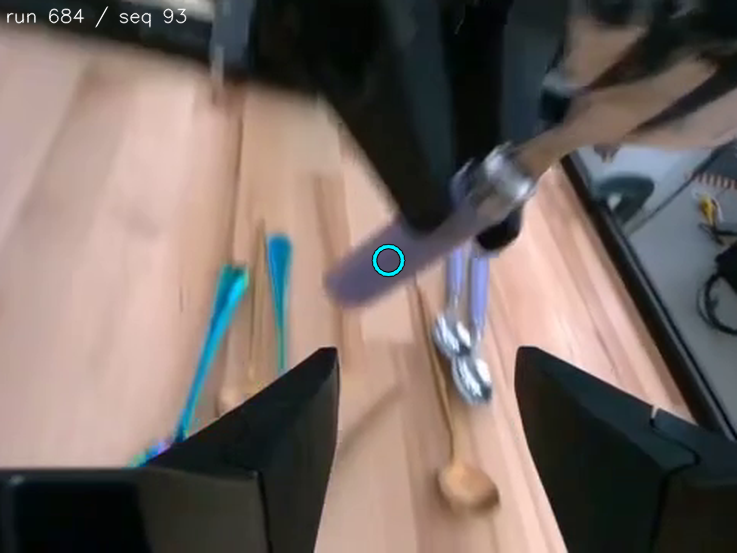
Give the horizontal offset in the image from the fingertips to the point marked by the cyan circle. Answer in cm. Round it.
1 to the left

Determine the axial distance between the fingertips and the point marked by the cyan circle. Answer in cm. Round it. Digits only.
3

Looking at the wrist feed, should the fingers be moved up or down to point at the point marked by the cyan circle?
up

